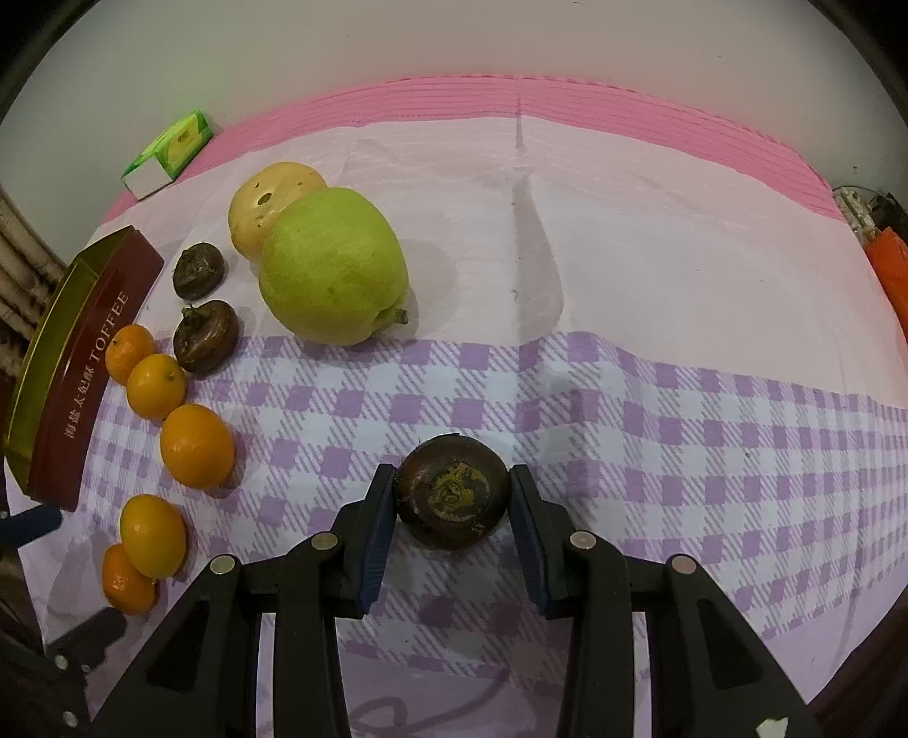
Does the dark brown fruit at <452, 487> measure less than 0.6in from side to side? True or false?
False.
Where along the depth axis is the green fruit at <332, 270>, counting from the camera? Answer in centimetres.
11.1cm.
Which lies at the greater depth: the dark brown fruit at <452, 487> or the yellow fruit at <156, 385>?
The yellow fruit.
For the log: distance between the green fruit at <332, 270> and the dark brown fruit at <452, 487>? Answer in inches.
3.2in.
